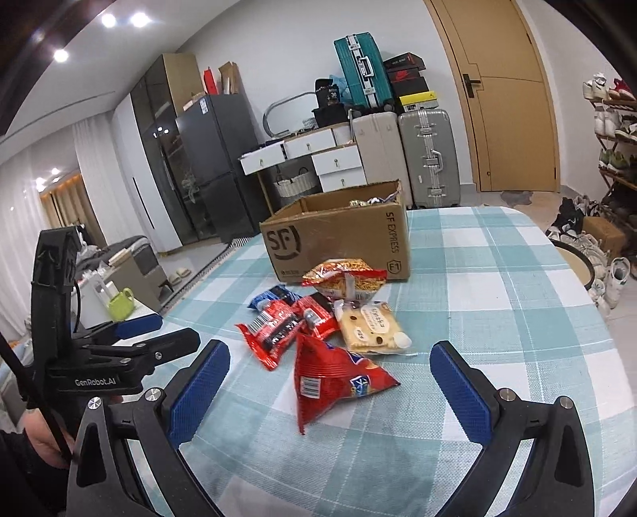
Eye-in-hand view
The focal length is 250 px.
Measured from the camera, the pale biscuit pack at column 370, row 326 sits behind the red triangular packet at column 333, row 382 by 2.8 inches.
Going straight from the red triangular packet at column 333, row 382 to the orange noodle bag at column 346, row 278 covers 4.8 inches.
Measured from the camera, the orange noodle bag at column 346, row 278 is 10.8 inches away.
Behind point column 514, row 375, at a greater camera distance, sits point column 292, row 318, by 4.9 inches.
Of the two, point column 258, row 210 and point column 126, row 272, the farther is point column 258, row 210.
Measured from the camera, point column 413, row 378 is 8.6 inches away.
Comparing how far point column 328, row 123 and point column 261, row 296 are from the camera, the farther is point column 328, row 123.
